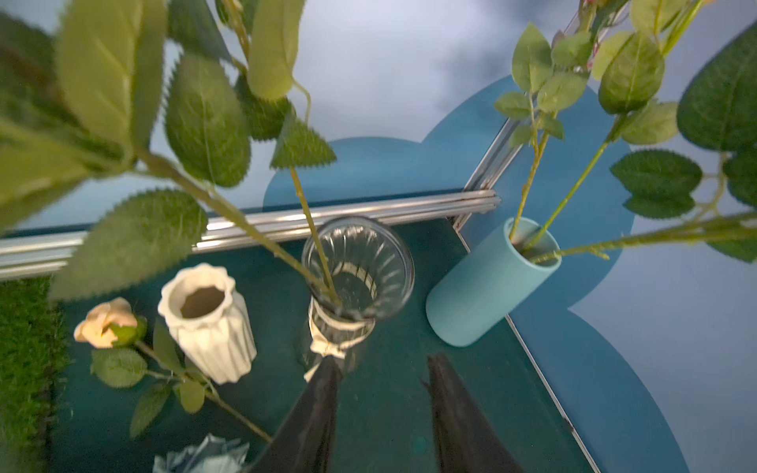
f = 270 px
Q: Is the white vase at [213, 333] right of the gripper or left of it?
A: left
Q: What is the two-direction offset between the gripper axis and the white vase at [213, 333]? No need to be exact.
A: 14 cm to the left, then 9 cm down
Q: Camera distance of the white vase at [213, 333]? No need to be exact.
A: roughly 22 cm
